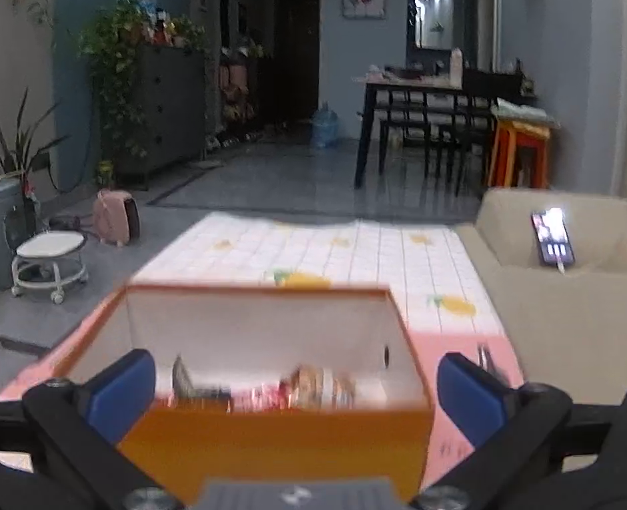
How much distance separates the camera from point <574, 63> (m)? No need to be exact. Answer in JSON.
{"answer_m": 2.3}

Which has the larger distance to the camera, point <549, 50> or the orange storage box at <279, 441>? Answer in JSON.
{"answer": "point <549, 50>"}

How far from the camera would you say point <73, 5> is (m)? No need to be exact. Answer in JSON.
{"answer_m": 2.4}

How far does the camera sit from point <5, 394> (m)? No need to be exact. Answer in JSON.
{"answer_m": 0.5}

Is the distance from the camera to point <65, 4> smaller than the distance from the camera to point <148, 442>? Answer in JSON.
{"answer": false}

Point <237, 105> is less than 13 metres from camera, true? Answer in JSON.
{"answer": true}

